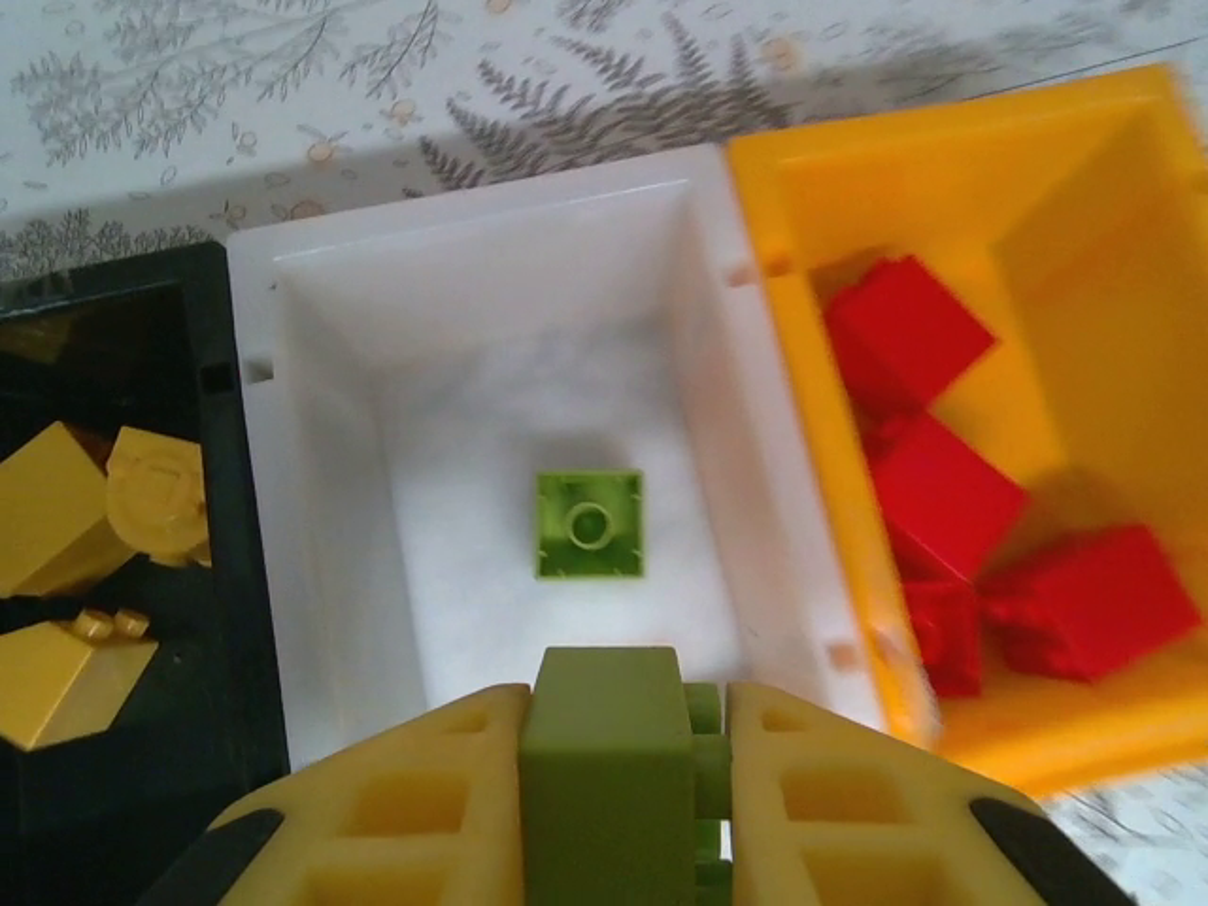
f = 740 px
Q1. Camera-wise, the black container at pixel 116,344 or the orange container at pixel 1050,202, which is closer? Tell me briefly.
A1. That would be the black container.

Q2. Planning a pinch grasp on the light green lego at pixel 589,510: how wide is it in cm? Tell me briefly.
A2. About 3.0 centimeters.

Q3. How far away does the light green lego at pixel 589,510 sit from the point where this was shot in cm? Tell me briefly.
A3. The light green lego at pixel 589,510 sits about 21.3 centimeters away.

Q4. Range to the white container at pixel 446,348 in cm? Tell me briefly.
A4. About 23.8 centimeters from the camera.

